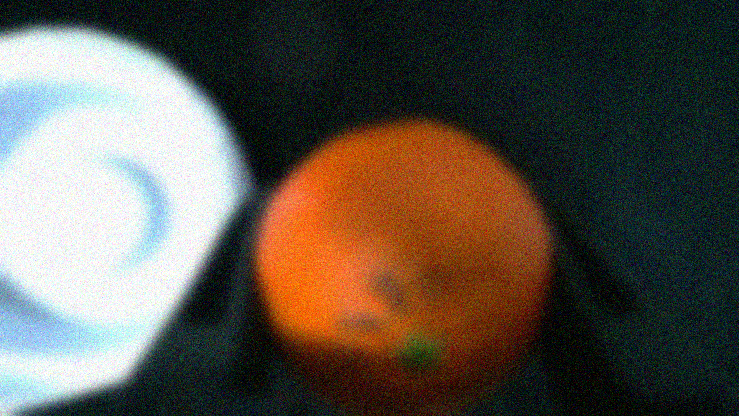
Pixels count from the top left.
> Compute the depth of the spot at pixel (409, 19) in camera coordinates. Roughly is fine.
Approximately 7 inches.
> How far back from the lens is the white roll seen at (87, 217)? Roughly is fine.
Approximately 4 inches.
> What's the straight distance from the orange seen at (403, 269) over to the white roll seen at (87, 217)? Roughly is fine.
Approximately 3 inches.
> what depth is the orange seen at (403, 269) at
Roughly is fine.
Approximately 3 inches.
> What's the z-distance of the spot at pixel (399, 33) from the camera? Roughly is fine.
Approximately 7 inches.
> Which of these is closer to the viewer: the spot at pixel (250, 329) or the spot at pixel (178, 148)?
The spot at pixel (250, 329).
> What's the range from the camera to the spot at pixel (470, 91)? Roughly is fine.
Approximately 7 inches.
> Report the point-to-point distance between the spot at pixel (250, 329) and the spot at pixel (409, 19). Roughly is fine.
Approximately 6 inches.
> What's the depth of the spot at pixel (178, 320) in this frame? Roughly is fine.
Approximately 3 inches.
